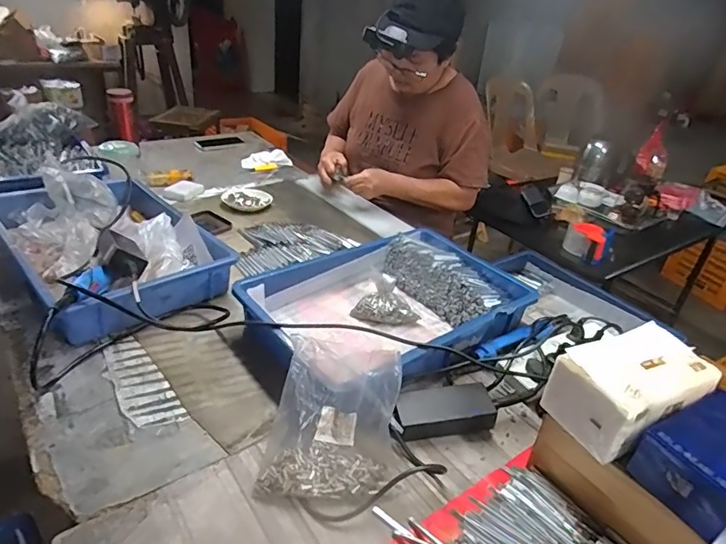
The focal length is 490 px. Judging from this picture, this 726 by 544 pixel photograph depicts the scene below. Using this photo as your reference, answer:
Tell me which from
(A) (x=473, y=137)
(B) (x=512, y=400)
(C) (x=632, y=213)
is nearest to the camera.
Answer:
(B) (x=512, y=400)

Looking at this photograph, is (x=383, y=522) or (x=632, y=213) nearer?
(x=383, y=522)

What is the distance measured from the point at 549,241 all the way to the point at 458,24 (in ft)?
2.452

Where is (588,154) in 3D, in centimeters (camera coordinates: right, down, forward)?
(80.1, -41.7, 175.1)

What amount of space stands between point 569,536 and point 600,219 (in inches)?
48.97

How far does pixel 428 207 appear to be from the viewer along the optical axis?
124.8 cm

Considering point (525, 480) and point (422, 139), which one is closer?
point (525, 480)

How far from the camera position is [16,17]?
2.118 meters

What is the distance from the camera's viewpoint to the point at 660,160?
5.608 feet

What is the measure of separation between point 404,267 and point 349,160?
45.5cm

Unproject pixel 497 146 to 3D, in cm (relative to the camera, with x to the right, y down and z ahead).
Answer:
(65.7, -61.6, 241.2)

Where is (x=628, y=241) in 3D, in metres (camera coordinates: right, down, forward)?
(0.933, -0.106, 1.731)

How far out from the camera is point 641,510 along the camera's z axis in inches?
19.17

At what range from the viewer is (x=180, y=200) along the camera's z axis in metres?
1.147

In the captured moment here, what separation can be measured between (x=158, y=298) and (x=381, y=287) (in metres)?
0.356

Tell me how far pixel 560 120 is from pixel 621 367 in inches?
97.60

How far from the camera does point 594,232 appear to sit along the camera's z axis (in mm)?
1318

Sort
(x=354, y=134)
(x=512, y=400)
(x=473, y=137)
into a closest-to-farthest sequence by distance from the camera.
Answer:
(x=512, y=400) < (x=473, y=137) < (x=354, y=134)

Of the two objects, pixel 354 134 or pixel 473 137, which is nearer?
pixel 473 137

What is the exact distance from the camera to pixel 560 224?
1516 mm

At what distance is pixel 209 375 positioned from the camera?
2.265ft

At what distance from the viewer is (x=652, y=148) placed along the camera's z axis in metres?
1.696

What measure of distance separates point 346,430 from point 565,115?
257.5 cm
